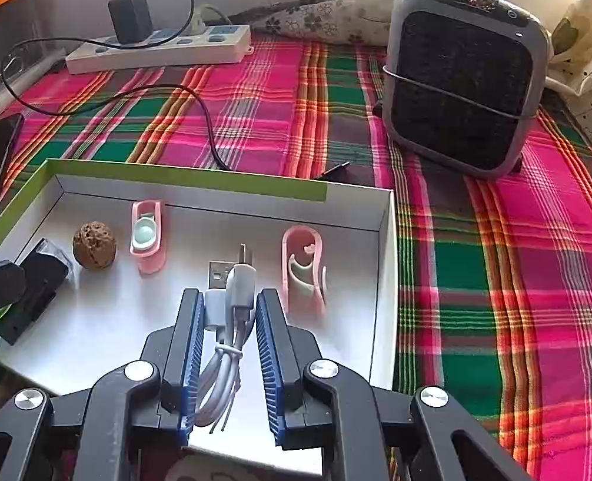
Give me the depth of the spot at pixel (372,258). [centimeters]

It's 20.9cm away.

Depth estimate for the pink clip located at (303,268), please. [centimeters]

That's 18.8cm.

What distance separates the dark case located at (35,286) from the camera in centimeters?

16.7cm from the camera.

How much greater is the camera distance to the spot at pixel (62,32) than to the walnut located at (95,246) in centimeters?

The spot at pixel (62,32) is 27.9cm farther back.

